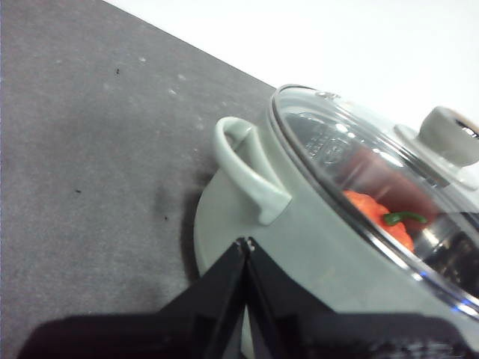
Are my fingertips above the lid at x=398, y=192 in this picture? nope
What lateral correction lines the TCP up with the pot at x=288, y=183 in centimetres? right by 2.5 cm
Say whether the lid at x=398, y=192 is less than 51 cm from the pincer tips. yep
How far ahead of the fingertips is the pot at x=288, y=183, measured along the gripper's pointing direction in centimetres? about 6.6 cm
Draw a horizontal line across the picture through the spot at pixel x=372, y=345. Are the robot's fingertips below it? nope
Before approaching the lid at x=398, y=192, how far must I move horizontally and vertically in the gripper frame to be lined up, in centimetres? right by 14.6 cm, down by 5.4 cm
